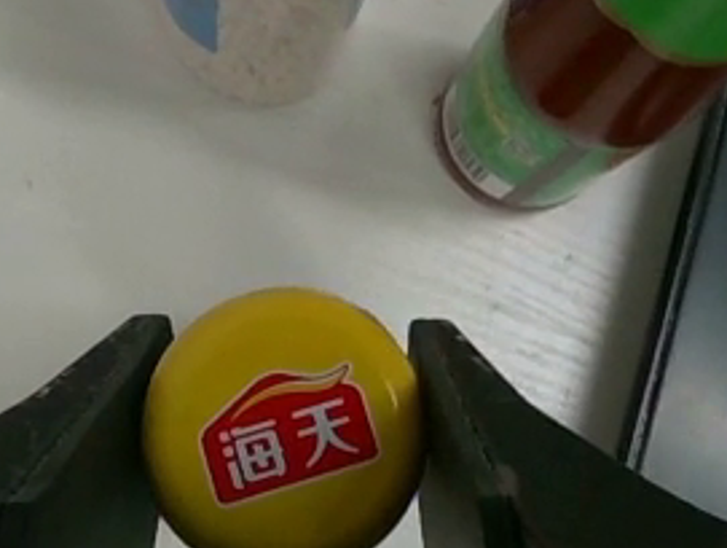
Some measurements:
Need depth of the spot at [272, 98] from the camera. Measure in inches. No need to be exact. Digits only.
12
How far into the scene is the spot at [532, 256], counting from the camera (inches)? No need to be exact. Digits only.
13
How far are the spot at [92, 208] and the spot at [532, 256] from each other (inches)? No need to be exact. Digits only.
5
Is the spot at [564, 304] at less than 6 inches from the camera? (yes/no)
No.
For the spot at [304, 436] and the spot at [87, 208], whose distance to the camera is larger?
spot at [87, 208]
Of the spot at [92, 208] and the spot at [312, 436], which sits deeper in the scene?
spot at [92, 208]
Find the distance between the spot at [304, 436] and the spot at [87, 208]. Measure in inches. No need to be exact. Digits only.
8
